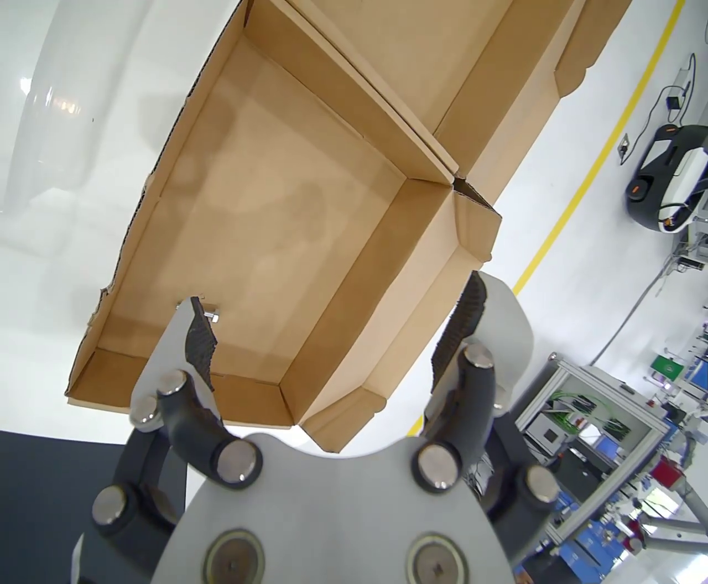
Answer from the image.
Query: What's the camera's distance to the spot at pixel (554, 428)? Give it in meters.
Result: about 2.161 m
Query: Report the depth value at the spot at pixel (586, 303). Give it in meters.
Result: about 2.122 m
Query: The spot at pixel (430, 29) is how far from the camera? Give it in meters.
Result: about 0.241 m
